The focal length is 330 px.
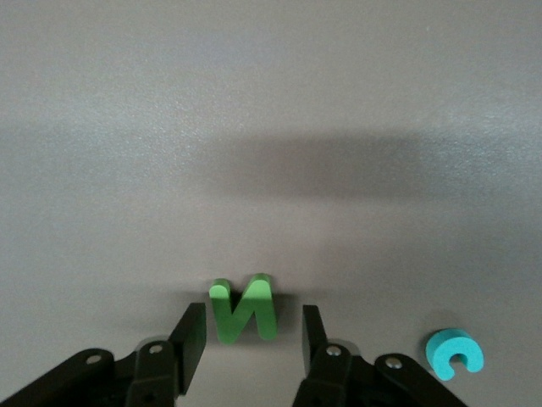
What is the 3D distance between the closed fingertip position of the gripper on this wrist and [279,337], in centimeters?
1.5

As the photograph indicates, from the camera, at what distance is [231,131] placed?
152 mm

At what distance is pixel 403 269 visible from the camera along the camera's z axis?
6.35 inches

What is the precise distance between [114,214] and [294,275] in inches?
3.66

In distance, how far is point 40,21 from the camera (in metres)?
0.146

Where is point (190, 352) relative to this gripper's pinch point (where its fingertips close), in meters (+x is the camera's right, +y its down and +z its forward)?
(-0.024, -0.002, -0.028)

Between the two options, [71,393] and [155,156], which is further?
[155,156]

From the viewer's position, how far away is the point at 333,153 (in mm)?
153

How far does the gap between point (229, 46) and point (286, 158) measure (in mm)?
56

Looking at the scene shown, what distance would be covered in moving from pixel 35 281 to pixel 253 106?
0.142 meters

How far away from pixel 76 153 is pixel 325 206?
121 mm

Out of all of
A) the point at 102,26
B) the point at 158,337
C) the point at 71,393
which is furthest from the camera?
the point at 158,337

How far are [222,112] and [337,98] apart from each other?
53 mm

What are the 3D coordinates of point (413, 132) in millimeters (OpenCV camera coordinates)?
(64, -34, 150)

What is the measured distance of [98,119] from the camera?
0.153 metres

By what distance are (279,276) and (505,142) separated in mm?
123

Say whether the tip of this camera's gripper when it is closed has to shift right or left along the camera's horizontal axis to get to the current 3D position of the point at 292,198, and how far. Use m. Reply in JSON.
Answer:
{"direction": "right", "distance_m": 0.019}

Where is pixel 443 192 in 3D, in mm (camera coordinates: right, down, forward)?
(80, -7, 155)

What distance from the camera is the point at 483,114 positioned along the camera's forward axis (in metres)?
0.148

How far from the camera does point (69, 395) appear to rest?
96mm

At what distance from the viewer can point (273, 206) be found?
0.158 meters

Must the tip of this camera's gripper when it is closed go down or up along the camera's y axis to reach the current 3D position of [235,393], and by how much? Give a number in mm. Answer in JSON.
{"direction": "down", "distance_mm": 38}

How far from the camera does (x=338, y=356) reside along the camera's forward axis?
0.371 ft

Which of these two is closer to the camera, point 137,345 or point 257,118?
point 257,118

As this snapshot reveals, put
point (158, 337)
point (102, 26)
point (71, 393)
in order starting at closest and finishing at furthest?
point (71, 393), point (102, 26), point (158, 337)

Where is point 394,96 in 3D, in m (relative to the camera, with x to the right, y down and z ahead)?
(0.055, -0.050, 0.148)
